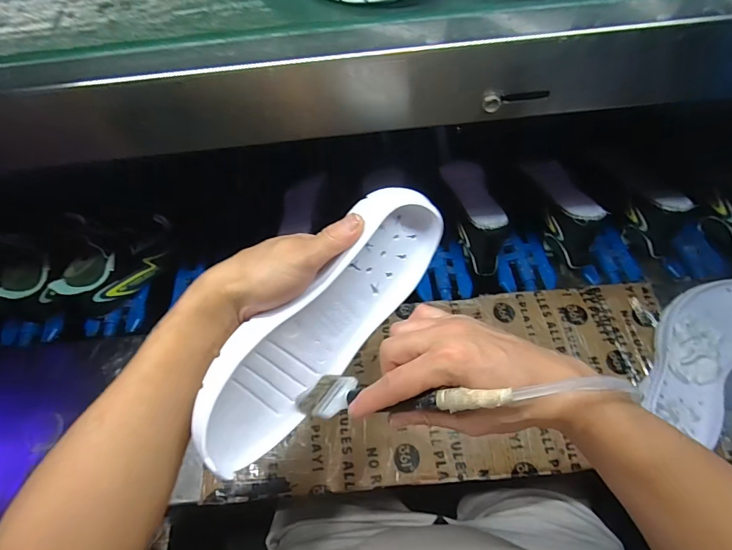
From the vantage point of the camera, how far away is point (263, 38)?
34.6 cm

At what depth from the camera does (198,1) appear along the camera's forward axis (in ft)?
1.258

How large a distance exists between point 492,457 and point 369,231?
1.185 ft

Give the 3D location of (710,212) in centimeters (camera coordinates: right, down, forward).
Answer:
(62.5, -11.4, 73.1)

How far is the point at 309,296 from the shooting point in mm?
327

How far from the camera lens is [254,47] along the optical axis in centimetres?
34.0

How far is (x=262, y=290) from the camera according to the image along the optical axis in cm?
29.9

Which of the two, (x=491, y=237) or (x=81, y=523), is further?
(x=491, y=237)

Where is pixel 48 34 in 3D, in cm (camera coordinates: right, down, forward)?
(-29.0, -22.0, 36.9)

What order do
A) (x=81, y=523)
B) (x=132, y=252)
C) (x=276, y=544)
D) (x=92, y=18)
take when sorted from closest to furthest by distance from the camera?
(x=81, y=523)
(x=92, y=18)
(x=276, y=544)
(x=132, y=252)

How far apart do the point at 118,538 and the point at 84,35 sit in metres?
0.413

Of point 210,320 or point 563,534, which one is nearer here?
point 210,320

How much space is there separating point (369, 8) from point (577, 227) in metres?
0.454

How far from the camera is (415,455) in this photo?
518 mm

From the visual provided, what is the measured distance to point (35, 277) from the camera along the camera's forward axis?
0.664m

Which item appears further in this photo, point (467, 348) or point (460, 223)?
point (460, 223)

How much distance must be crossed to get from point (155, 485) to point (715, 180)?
3.005ft

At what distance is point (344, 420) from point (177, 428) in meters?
0.285

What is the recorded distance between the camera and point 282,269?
0.970 feet

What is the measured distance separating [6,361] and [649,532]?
0.876 metres

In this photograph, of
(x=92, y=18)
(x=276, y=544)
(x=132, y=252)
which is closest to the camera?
(x=92, y=18)

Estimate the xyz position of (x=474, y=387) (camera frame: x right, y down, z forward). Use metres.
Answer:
(0.068, 0.071, 0.254)

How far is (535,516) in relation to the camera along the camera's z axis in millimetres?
561
